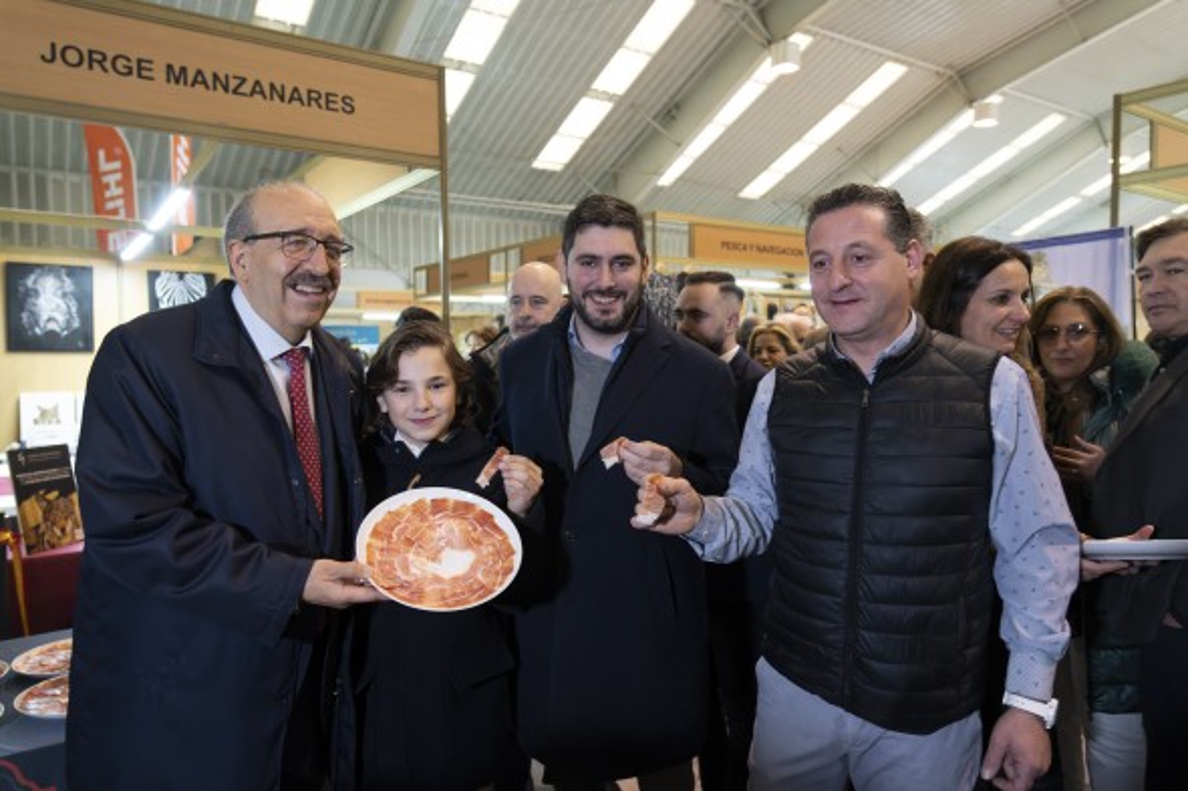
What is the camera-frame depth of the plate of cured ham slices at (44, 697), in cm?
205.8
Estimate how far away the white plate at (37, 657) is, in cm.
228.9
